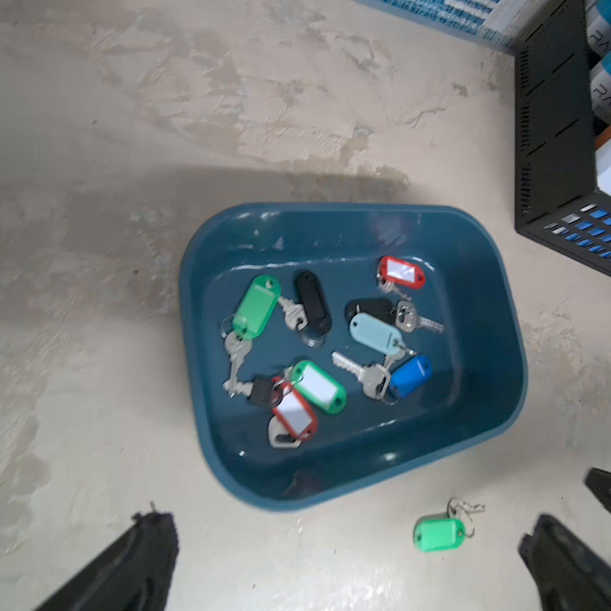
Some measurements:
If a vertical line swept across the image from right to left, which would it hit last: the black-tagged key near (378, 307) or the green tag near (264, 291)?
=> The green tag.
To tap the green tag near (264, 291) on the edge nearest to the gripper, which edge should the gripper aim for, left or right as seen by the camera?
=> Right.
